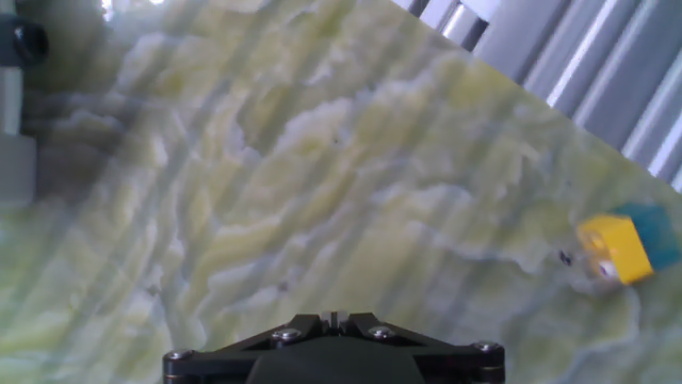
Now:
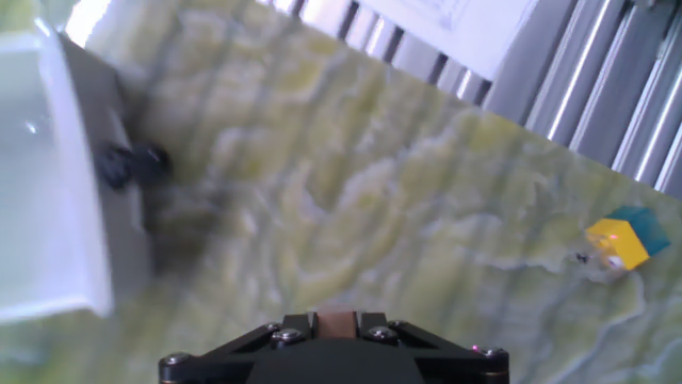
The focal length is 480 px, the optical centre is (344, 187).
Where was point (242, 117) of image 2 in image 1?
[170, 20]
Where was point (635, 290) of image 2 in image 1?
[628, 311]
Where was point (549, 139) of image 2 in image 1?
[549, 105]
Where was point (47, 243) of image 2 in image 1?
out of view
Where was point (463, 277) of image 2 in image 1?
[415, 260]
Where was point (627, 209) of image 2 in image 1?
[633, 207]
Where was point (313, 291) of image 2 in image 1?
[228, 249]
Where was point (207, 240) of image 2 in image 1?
[105, 165]
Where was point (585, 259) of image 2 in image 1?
[570, 261]
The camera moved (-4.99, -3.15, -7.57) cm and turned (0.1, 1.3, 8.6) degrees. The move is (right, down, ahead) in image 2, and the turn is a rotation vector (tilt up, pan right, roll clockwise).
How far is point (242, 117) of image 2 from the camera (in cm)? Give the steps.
Same point in image 1: (170, 20)
Lens distortion: small
Corrected for the turn = (170, 20) rotated by (-0.1, -1.3, -8.6) degrees = (134, 48)
Shift in x = 134 - 242 = -108 px
Pixels from centre = 134 - 344 = -210 px
Depth = (focal length * move right - pixels from centre * move ahead) / shift = (480 * (-4.99) - (-210) * (-7.57)) / (-108) = (-2395.2 - 1589.7) / (-108) = -3984.9 / (-108) = 36.9 cm
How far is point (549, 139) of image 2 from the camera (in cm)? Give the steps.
Same point in image 1: (549, 105)
Lens distortion: small
Corrected for the turn = (549, 105) rotated by (-0.1, -1.3, -8.6) degrees = (522, 78)
Shift in y = 78 - 139 = -61 px
Pixels from centre = 78 - 187 = -109 px
Depth = (focal length * move down - pixels from centre * move ahead) / shift = (480 * (-3.15) - (-109) * (-7.57)) / (-61) = (-1512 - 825.13) / (-61) = -2337.13 / (-61) = 38.3 cm
